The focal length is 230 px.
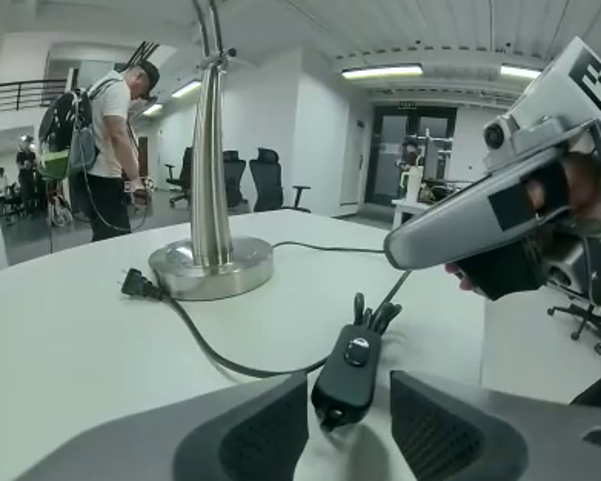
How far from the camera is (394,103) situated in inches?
168.84

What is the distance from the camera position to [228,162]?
318.0cm

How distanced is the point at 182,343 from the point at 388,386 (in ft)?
0.511

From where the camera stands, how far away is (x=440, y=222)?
0.100 metres

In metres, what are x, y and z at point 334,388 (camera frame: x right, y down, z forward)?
(0.013, 0.064, 0.088)

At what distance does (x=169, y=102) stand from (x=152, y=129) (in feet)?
2.193

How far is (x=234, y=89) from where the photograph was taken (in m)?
3.774

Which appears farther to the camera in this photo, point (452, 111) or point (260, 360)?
point (452, 111)

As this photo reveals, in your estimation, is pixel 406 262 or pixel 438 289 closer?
pixel 406 262

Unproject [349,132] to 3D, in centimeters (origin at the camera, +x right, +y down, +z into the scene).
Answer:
(89.0, -210.1, 424.5)

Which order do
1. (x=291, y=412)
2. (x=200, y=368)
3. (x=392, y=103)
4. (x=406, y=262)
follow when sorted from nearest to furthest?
(x=291, y=412), (x=406, y=262), (x=200, y=368), (x=392, y=103)

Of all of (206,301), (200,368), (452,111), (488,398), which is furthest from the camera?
(452,111)

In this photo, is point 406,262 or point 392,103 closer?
point 406,262

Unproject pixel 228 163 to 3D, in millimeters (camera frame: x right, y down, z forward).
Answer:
(-1009, -1060, 3183)

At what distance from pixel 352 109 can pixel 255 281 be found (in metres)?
4.778

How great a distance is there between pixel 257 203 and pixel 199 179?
2.506m

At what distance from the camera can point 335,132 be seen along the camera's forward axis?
394.2 cm

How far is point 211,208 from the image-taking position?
0.263 meters

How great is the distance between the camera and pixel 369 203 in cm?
491.9

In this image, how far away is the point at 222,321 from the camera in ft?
0.639

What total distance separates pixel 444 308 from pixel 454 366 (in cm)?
9.3

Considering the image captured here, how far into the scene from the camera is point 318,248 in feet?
1.298
